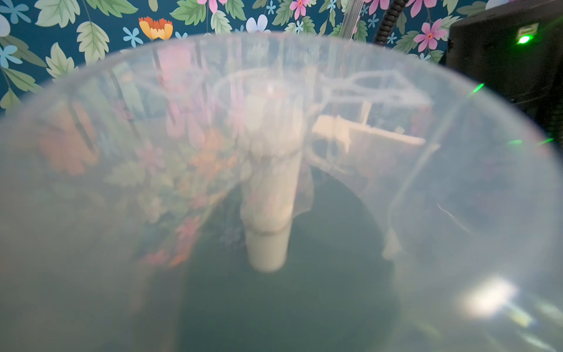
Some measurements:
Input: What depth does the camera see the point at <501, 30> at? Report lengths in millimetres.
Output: ~120 millimetres
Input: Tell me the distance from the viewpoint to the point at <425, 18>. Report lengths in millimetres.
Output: ~527 millimetres
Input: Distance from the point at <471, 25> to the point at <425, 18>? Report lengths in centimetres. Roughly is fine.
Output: ~58 centimetres
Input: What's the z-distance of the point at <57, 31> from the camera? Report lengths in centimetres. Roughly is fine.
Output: ~33 centimetres
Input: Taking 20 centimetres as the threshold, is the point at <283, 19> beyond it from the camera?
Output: Yes
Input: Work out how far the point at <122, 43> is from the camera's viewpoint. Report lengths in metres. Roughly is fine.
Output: ~0.38 metres
